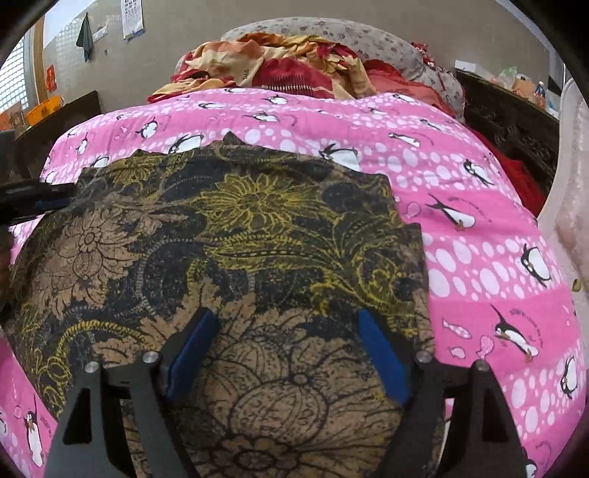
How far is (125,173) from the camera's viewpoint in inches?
8.17

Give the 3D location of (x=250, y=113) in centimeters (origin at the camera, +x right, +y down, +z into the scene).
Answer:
(-4.8, -19.2, 27.1)

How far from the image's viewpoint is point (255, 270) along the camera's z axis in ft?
0.433

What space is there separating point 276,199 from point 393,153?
15.8 centimetres

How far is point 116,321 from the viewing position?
102 mm

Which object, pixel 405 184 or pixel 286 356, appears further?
pixel 405 184

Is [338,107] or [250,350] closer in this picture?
[250,350]

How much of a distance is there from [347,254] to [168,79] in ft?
5.018

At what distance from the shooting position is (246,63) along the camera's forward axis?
1.758 ft

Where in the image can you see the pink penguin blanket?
(478, 236)

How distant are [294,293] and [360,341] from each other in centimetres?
4.3

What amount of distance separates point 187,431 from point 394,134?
36.0cm

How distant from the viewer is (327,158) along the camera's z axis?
9.13 inches

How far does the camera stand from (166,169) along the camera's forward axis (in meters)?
0.205

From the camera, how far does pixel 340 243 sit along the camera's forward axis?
0.146 m

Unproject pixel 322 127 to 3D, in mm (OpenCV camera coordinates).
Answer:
(48, -155, 249)

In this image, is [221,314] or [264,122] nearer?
[221,314]

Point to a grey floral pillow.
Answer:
(369,41)

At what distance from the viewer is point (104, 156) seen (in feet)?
0.869
